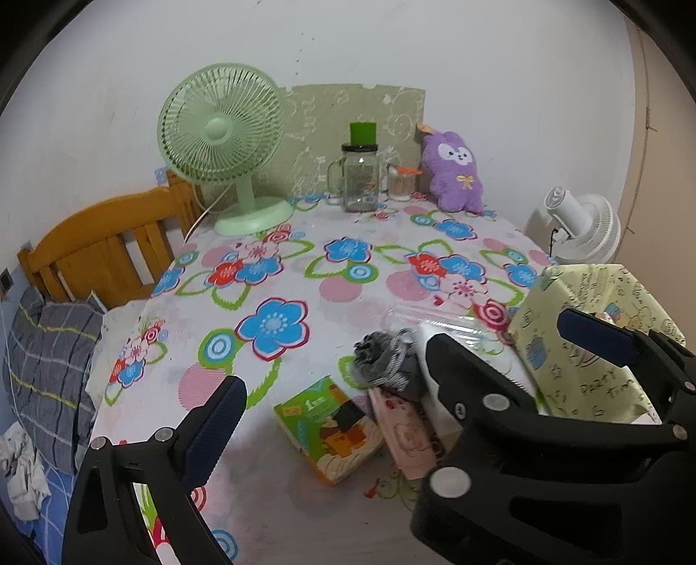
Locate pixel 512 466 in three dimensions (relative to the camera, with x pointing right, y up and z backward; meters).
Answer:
(0.039, -0.039, -0.047)

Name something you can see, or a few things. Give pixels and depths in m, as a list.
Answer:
- bunched grey knitted fabric [386, 360]: 0.182 m

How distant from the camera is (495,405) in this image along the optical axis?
0.057m

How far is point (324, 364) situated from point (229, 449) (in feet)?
0.387

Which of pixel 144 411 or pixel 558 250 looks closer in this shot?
pixel 144 411

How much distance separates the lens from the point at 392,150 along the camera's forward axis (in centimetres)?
57.6

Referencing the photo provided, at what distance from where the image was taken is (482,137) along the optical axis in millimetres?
562

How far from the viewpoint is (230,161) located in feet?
1.144

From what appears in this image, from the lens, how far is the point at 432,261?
1.254 feet

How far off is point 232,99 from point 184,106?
81 mm

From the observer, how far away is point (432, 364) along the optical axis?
97 mm

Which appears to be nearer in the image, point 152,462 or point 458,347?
point 152,462

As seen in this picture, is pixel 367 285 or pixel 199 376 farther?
pixel 367 285

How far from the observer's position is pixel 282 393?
22.3cm

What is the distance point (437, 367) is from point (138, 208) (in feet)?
2.483

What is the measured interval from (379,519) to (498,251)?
0.432 meters

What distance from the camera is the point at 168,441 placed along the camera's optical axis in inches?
2.42

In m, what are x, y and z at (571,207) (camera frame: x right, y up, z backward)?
(0.633, 0.277, -0.536)
